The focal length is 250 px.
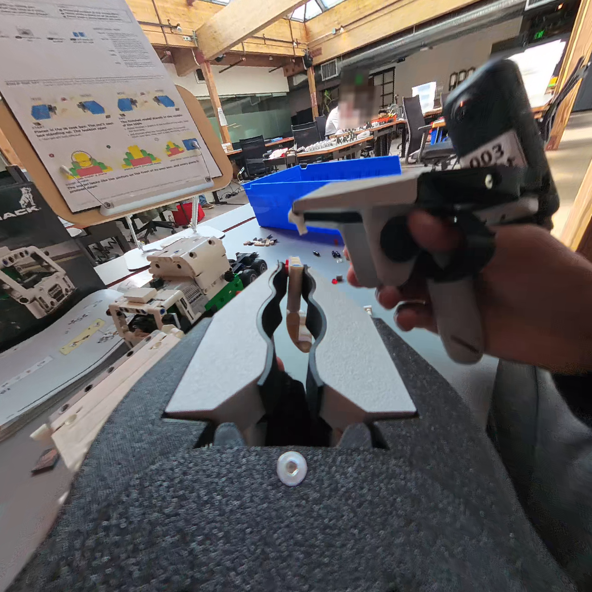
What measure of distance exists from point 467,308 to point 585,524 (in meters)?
0.241

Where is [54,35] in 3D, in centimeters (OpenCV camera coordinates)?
(-44.1, -47.6, 45.4)

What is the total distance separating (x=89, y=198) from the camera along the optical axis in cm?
43.5

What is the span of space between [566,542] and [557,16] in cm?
814.2

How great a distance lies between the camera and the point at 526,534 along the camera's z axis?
45mm

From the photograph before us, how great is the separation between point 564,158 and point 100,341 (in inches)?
196.51

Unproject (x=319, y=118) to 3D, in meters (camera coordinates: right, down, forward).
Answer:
(0.391, -2.977, 4.166)

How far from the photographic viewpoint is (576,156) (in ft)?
10.259

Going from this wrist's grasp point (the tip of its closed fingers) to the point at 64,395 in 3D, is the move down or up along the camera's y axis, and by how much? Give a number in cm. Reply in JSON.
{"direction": "down", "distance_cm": 11.7}

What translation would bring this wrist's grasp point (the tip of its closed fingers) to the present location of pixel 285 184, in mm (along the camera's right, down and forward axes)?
(-20, -204, 335)

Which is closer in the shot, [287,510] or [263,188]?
[287,510]

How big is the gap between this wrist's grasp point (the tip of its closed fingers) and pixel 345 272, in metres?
0.225

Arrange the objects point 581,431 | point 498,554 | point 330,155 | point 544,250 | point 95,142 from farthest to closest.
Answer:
point 330,155, point 95,142, point 581,431, point 544,250, point 498,554

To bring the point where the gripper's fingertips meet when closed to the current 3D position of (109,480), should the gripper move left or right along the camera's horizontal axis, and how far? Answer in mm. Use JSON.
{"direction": "left", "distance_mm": 38}

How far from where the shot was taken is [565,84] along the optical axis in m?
2.434

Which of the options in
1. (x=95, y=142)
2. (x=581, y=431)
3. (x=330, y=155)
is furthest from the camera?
(x=330, y=155)

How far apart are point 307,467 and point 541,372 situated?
0.360 metres

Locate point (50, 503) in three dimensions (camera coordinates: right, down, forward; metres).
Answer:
(-0.170, 0.144, 0.172)

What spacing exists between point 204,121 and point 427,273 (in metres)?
0.620

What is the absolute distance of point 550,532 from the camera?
0.719ft

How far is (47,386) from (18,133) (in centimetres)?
43.4

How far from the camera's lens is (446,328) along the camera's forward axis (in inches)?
6.25

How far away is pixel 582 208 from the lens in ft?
1.816

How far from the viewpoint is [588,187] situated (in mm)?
553

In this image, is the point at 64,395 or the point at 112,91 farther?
the point at 112,91

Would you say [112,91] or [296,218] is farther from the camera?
[112,91]

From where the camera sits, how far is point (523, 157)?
16.4 cm
